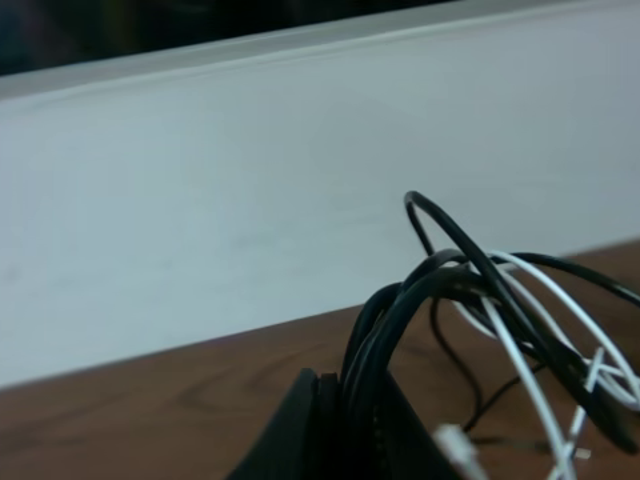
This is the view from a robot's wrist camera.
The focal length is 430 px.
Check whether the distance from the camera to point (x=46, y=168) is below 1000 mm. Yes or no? Yes
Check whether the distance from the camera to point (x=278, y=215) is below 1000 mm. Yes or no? Yes
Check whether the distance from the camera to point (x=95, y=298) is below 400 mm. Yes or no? No
